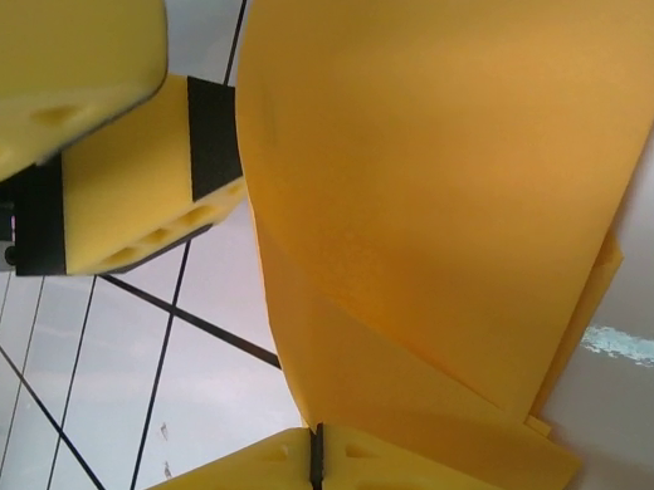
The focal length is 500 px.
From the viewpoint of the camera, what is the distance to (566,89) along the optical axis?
0.373 ft

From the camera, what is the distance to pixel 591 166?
10.8 centimetres

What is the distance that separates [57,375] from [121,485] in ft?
0.384

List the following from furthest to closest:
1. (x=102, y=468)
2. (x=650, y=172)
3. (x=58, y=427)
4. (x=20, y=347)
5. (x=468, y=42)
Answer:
1. (x=20, y=347)
2. (x=58, y=427)
3. (x=102, y=468)
4. (x=468, y=42)
5. (x=650, y=172)

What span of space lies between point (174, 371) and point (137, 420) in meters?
0.038

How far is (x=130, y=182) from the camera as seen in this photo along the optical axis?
11.7 cm

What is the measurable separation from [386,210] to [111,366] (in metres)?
0.198

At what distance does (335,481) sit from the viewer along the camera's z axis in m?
0.064

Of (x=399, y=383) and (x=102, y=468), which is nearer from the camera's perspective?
(x=399, y=383)

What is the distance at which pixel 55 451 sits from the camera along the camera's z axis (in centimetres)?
28.8

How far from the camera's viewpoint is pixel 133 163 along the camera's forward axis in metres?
0.117

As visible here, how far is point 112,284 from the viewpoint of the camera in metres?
0.272

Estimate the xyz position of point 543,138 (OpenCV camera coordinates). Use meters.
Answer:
(0.049, -0.024, 0.114)

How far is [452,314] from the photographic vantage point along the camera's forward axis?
11.9 cm

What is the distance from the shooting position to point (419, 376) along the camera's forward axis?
0.114 meters

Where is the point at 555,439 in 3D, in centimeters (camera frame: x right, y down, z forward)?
(4.8, 4.1, 10.3)

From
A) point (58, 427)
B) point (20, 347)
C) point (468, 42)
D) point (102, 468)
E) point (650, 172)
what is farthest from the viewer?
point (20, 347)

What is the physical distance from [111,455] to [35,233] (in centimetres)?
16.2

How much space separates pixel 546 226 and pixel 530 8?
0.052 metres

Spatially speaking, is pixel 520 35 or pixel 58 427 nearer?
pixel 520 35

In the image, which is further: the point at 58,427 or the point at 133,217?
the point at 58,427

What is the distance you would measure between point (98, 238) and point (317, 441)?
0.248ft

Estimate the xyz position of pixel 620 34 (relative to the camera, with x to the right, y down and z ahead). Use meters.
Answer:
(0.062, -0.045, 0.109)
